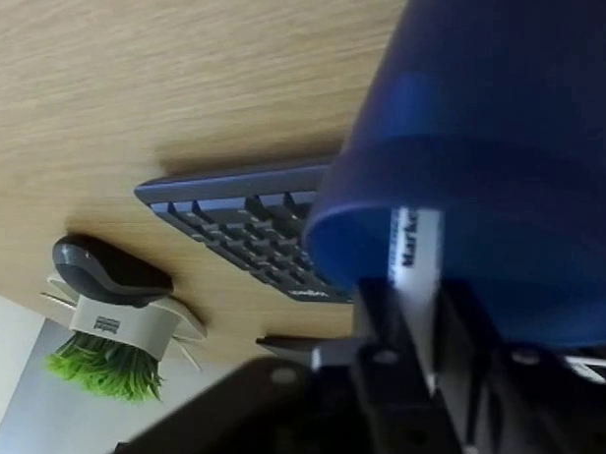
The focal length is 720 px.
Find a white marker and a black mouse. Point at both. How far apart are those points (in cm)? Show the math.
White marker: pixel (426, 283), depth ≈ 15.8 cm
Black mouse: pixel (102, 271), depth ≈ 54.1 cm
Offset in the image plane ≈ 17.0 cm
Depth offset = 54.1 − 15.8 = 38.3 cm
Total distance = √(offset in the image plane² + depth offset²) = √(17.0² + 38.3²) = 41.9 cm
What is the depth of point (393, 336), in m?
0.14
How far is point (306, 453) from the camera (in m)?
0.12
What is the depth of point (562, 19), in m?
0.15
